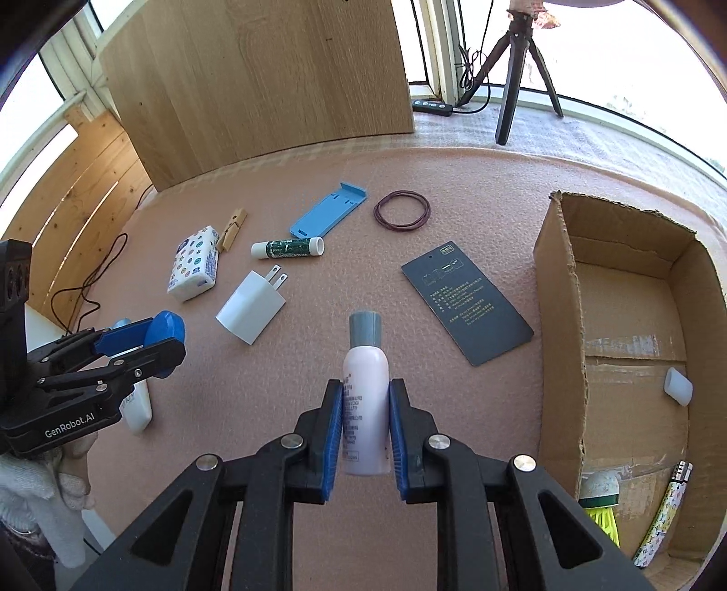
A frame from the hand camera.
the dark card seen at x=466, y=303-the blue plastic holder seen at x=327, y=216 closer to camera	the dark card
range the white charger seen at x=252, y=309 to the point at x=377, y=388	0.125 meters
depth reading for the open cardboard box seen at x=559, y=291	0.129 meters
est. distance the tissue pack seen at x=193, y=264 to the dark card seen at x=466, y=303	0.252 meters
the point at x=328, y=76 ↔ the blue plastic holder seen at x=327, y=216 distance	0.214 meters
